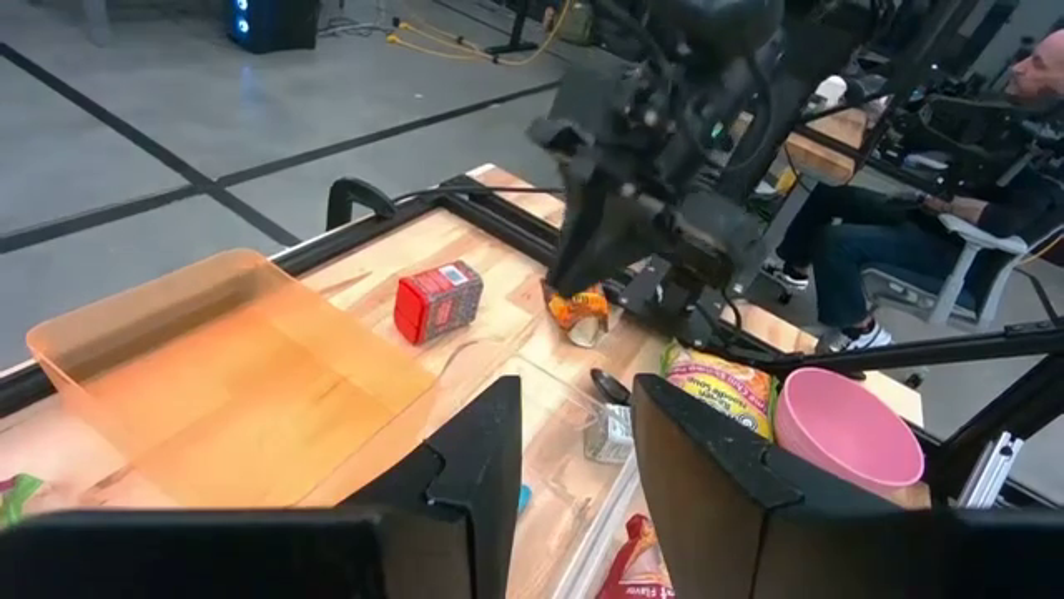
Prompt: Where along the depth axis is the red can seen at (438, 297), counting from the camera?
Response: Roughly 55.1 cm.

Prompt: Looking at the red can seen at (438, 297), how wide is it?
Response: Maybe 9.9 cm.

